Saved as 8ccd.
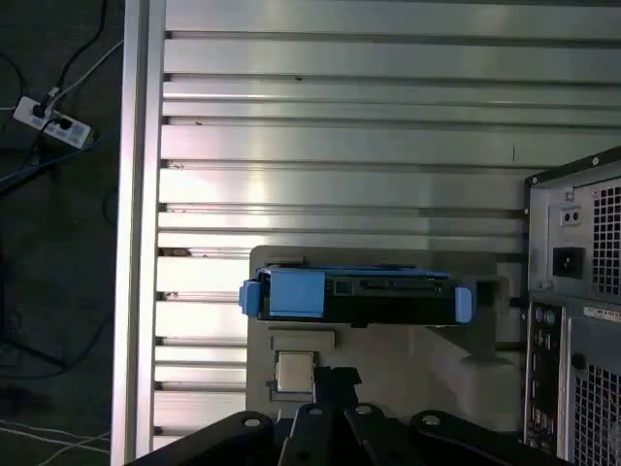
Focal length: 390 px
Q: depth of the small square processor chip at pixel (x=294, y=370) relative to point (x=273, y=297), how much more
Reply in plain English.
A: 13.9 cm behind.
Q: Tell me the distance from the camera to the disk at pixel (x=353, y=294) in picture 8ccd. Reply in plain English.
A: It's about 19.0 cm away.
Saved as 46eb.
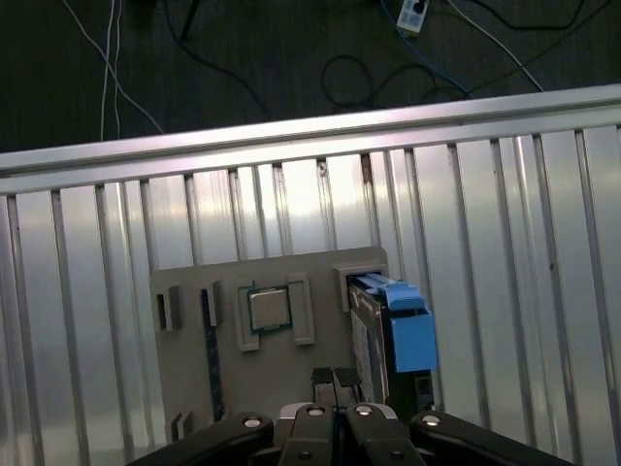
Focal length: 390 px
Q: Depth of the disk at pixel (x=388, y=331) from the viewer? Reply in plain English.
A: It's about 18.9 cm away.
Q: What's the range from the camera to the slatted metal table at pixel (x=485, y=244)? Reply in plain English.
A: Roughly 34.9 cm.
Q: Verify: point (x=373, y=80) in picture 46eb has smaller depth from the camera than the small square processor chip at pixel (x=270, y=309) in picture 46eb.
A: No.
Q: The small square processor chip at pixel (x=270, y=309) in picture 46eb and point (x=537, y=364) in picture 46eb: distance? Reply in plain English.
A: 24.7 cm
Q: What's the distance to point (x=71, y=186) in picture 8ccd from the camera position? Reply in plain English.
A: 117.5 cm from the camera.
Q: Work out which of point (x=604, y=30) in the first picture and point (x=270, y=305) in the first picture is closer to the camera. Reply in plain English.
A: Point (x=270, y=305) in the first picture, I think.
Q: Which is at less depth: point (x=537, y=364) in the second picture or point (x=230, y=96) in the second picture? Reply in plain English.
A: It looks like point (x=537, y=364) in the second picture is nearer.
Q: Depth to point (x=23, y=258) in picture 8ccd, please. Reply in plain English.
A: Around 116.1 cm.
